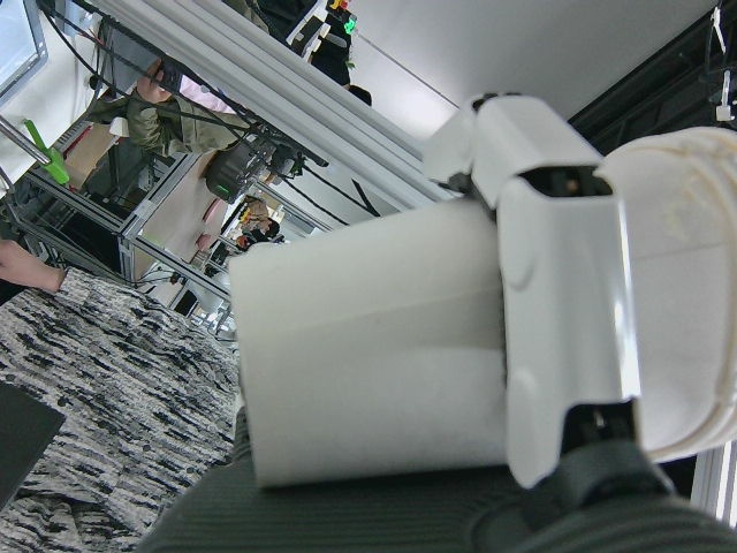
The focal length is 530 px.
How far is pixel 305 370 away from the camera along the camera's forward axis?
0.351 feet

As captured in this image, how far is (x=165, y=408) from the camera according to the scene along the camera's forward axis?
1.106 metres

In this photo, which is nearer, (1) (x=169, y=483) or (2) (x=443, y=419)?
(2) (x=443, y=419)

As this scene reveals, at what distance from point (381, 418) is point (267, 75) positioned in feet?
1.404

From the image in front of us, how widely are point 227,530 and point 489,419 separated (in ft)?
0.180

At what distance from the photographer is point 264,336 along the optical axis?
0.109 metres

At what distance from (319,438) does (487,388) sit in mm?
35

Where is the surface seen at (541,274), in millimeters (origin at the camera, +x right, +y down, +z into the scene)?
(28, -1, 88)

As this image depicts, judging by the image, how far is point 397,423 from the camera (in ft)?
0.350

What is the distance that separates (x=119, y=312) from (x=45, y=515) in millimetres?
407

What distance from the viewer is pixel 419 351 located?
106mm

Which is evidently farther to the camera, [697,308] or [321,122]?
[321,122]

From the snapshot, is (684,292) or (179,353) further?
(179,353)

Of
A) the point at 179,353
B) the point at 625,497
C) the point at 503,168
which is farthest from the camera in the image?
the point at 179,353

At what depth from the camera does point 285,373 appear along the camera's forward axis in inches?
4.24

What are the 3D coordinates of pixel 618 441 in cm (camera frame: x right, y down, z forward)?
(3.9, 2.5, 8.3)

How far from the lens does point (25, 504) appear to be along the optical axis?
39.91 inches

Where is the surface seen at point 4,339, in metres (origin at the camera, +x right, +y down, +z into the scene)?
(-0.692, 0.111, 1.004)

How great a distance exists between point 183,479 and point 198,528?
111.3cm

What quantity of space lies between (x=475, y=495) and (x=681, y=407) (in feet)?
0.166

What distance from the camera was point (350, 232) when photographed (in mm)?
121

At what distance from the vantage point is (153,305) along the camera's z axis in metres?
1.190

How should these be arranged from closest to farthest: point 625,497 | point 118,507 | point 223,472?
1. point 625,497
2. point 223,472
3. point 118,507
